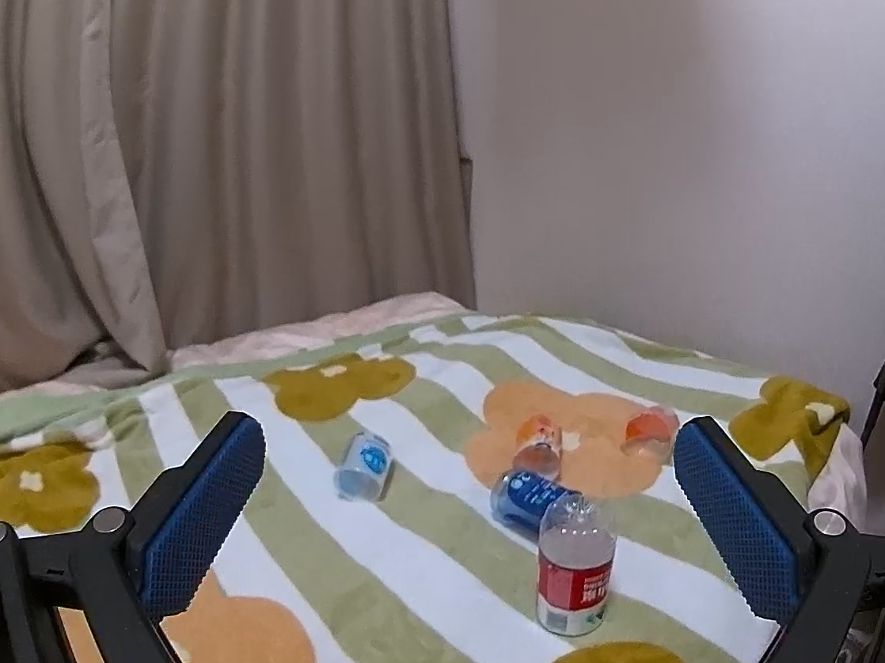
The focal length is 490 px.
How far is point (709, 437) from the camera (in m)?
0.09
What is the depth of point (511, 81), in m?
1.19
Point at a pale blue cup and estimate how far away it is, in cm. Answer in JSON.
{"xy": [363, 467], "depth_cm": 52.7}
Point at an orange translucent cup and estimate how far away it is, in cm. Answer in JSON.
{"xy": [651, 429], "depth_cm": 56.9}
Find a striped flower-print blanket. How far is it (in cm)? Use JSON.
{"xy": [330, 585], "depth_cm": 39.1}
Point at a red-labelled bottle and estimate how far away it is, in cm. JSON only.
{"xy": [575, 566], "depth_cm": 31.9}
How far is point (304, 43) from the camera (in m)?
1.08
